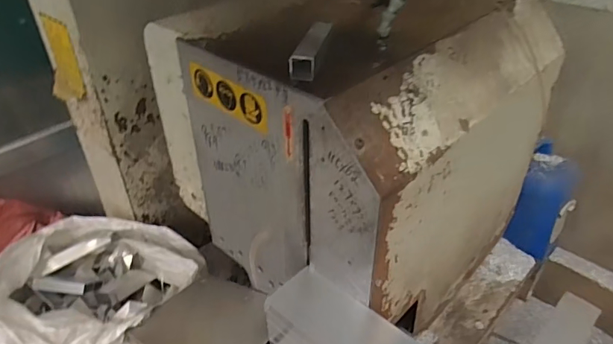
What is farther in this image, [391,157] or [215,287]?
[215,287]

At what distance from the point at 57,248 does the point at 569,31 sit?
1.456 metres

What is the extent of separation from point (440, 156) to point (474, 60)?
0.169 metres

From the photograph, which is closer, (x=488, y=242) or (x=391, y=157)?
(x=391, y=157)

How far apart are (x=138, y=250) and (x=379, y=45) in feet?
2.621

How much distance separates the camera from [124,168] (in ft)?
3.398

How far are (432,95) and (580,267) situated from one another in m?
1.328

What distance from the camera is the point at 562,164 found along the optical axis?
3.640 feet

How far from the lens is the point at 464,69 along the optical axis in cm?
61.1

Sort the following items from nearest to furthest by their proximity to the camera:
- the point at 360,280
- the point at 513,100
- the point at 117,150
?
the point at 360,280 → the point at 513,100 → the point at 117,150

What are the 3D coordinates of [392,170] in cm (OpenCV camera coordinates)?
(9.1, -0.1, 49.2)

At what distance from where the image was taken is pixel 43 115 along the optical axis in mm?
1751

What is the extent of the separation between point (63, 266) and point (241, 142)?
675mm

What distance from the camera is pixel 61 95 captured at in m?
1.005

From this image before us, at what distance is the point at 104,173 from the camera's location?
1.126 meters

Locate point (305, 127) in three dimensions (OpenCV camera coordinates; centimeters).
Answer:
(-0.1, -4.8, 50.6)

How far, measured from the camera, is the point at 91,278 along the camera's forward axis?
3.438 ft

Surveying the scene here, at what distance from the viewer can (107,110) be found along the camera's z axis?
949 millimetres

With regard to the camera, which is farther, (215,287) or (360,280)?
(215,287)

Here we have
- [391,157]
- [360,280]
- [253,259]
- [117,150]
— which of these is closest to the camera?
[391,157]

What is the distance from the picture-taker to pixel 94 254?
113.3 cm

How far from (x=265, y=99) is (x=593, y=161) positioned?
1.294 metres

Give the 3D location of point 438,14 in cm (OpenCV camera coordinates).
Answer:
(18.8, -22.4, 66.1)
